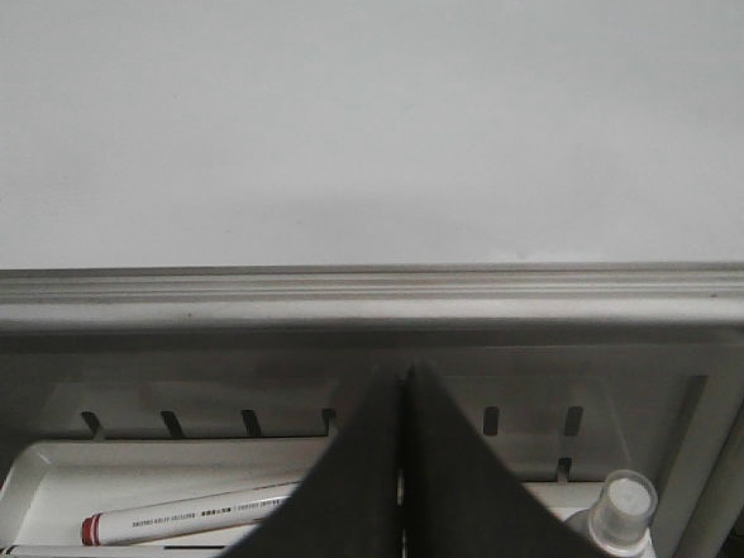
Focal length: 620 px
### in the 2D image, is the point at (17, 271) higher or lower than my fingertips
In the 2D image, the point at (17, 271) appears higher than the fingertips.

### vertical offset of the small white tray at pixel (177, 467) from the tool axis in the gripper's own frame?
You'd move 153 mm down.

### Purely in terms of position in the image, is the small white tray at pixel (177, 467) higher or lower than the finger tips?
In the image, the small white tray at pixel (177, 467) appears lower than the finger tips.

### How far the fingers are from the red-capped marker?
The fingertips are 226 mm from the red-capped marker.

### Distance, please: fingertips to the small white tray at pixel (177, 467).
Looks like 254 mm.

